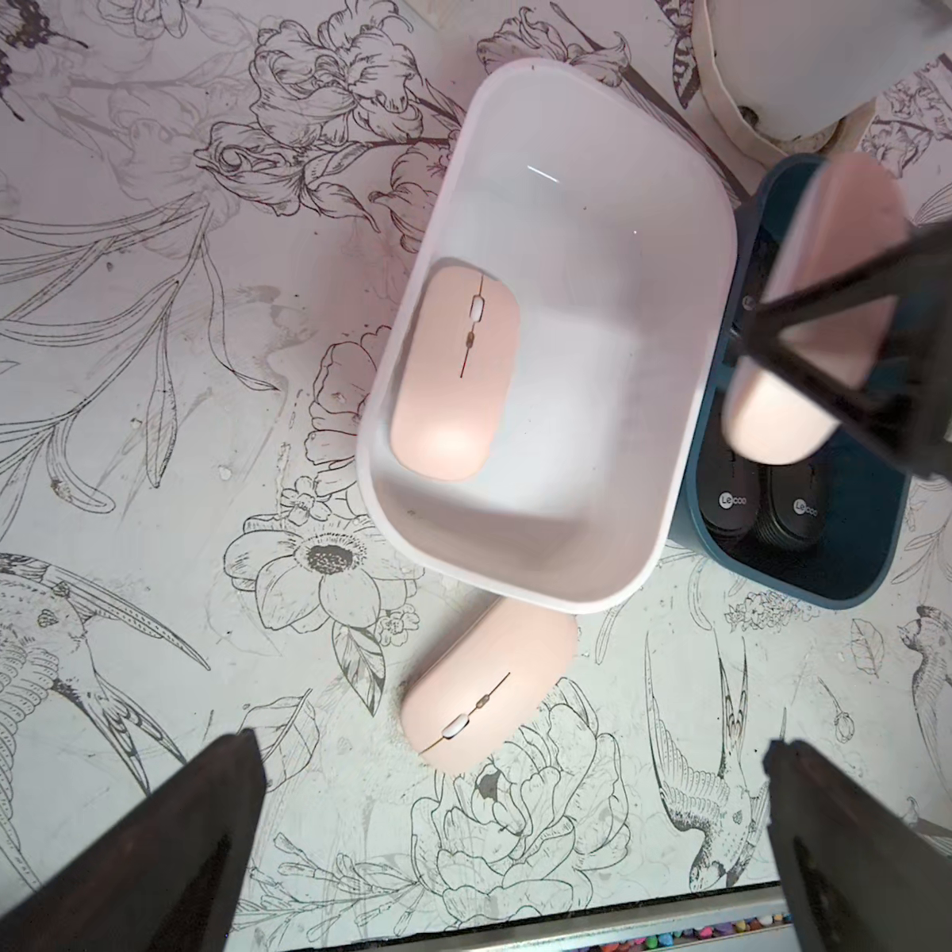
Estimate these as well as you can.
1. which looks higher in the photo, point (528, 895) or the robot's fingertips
the robot's fingertips
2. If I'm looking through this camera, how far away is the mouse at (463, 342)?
286 millimeters
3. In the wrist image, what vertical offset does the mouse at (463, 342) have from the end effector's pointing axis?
15 millimeters up
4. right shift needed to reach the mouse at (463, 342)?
no
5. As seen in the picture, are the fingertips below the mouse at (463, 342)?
yes
